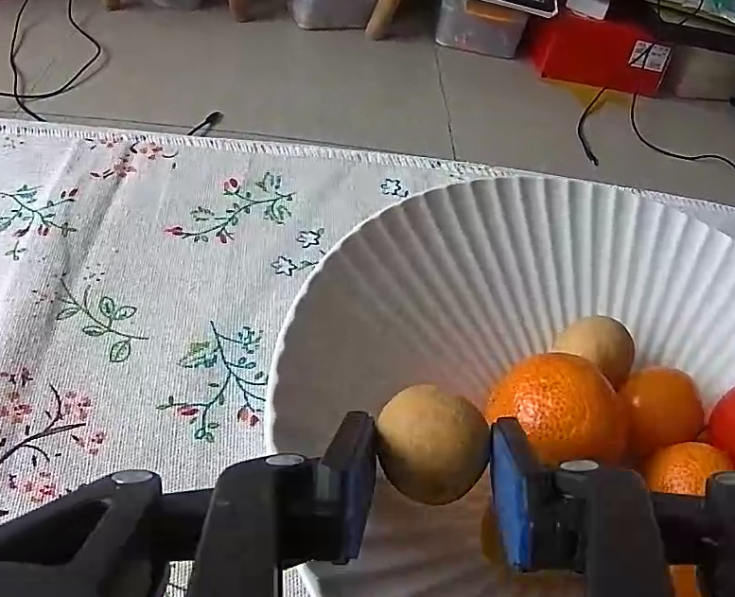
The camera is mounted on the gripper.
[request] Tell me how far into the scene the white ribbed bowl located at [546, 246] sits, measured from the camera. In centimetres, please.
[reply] about 23.9 cm
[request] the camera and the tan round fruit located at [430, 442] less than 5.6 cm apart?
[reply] no
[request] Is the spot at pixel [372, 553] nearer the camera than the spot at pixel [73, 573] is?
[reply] no
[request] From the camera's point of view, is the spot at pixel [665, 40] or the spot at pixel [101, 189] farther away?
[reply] the spot at pixel [665, 40]
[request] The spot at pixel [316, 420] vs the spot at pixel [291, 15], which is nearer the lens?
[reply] the spot at pixel [316, 420]
